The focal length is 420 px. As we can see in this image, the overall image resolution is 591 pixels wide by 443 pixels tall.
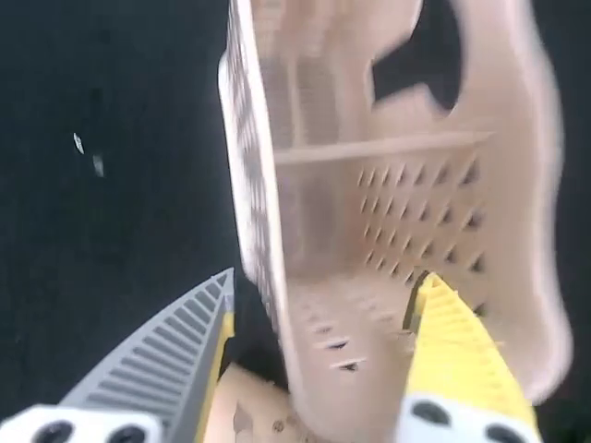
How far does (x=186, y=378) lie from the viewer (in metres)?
0.09

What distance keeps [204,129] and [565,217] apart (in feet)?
0.79

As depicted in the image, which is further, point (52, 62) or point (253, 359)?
point (253, 359)

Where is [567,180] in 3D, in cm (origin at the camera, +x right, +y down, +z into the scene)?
(18.5, -2.3, 27.6)

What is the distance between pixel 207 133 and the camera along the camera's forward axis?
0.770 feet

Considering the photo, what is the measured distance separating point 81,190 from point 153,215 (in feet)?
0.13

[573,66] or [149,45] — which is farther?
[573,66]

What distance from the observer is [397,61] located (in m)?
0.26

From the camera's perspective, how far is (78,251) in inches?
9.07

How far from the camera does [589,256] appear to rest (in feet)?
0.93

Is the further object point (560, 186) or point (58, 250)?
point (560, 186)

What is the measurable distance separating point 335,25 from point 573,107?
0.542 ft

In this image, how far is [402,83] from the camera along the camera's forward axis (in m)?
0.26

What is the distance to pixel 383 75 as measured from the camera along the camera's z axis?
25.4 centimetres

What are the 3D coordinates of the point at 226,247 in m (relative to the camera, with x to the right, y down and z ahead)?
(-0.034, 0.019, 0.244)

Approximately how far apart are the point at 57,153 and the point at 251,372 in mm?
166

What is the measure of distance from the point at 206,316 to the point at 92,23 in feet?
0.62

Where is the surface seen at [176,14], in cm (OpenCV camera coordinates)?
(-5.9, -11.0, 23.0)

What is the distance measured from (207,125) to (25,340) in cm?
15.6

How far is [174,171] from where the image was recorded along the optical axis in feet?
0.77

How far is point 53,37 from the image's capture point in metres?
0.22
